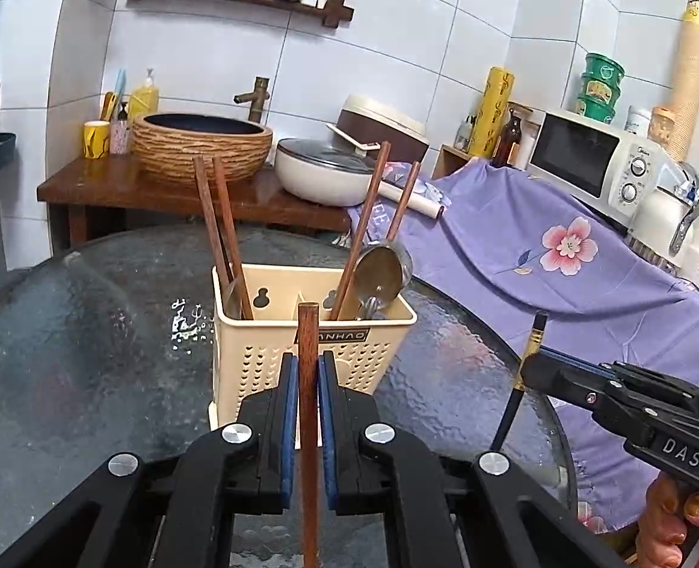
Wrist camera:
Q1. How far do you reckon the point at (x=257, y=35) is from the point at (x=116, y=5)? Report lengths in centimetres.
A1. 50.6 centimetres

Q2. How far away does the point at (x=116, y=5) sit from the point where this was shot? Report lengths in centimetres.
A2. 75.4 centimetres

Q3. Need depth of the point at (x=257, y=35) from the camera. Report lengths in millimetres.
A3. 978 millimetres

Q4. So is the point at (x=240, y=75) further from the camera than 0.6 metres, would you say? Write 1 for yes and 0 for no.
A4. 1

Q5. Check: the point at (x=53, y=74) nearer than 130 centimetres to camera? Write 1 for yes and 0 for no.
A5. 1

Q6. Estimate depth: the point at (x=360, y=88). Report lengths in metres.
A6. 1.179 metres

